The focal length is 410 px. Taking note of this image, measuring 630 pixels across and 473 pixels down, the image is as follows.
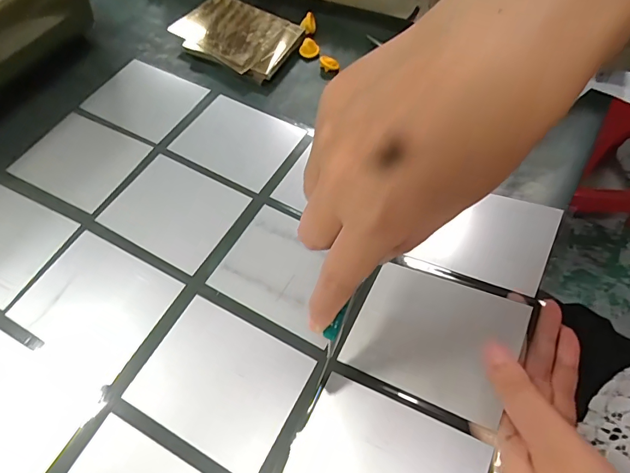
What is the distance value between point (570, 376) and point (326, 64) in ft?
1.093

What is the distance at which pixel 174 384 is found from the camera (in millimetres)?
269

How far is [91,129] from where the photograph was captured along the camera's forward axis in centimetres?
37.9

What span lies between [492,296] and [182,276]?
218 millimetres

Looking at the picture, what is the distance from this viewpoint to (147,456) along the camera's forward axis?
27.3 cm

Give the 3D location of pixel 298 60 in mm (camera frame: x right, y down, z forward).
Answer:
(-17, -181, 420)

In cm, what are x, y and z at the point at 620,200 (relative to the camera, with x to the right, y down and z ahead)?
(77.6, -9.1, 104.1)

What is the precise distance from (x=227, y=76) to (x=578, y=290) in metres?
1.060

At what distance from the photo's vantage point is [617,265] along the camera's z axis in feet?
3.588

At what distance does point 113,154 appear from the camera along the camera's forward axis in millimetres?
367

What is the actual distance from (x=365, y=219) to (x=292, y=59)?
0.318 m

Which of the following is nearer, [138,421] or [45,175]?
[138,421]

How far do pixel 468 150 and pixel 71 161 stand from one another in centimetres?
34.9

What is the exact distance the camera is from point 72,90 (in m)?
0.410

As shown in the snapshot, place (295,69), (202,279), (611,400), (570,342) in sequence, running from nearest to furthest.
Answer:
(570,342)
(202,279)
(611,400)
(295,69)

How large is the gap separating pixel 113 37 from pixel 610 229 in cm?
128.1

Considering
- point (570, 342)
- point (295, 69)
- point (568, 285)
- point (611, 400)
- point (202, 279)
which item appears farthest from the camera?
point (568, 285)

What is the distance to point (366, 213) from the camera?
15.6cm

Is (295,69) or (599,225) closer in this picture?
(295,69)

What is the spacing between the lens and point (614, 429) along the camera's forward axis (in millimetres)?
314

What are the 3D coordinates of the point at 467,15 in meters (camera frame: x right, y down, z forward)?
(0.049, -0.071, 0.131)

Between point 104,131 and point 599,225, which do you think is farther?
point 599,225

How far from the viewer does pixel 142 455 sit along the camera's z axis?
0.893 feet
